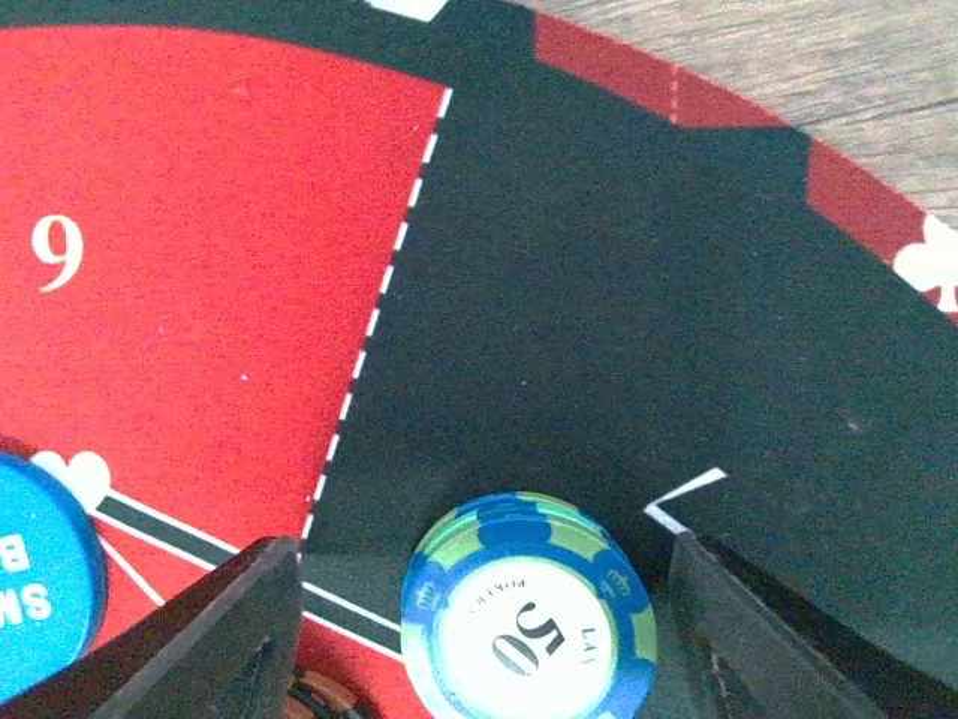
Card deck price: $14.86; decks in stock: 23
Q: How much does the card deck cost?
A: The card deck costs $14.86.
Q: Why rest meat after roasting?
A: Resting lets the juices settle, so less runs out when the meat is cut.
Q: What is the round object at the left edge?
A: It is a blue disc with white lettering, only partly in view.
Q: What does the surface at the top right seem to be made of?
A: Wood, or a wood-look material.
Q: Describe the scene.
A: A close-up view looks down on a red and black gaming mat with white markings, lying on a wood-grain surface. Some round gaming pieces sit on the mat, and two dark gripper fingers reach in from the bottom.
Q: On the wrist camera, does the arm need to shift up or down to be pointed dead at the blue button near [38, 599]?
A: Down.
